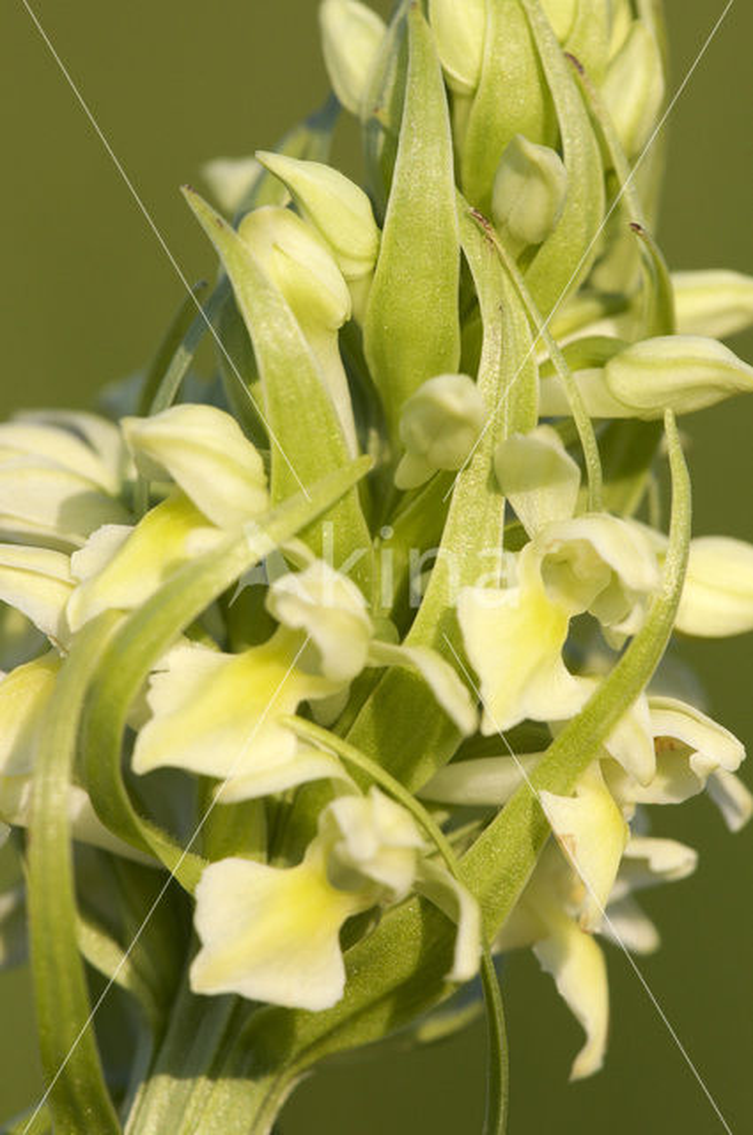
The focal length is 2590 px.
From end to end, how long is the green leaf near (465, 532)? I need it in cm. Best guess, 2.8 centimeters.
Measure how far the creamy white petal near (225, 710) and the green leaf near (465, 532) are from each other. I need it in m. I'd say 0.016 meters.
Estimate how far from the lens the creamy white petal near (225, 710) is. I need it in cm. Looks like 12.5 centimeters.
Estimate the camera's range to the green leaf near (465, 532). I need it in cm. Depth: 13.1 centimeters.
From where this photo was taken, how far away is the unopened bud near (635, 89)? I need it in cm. I'd estimate 14.5 centimeters.
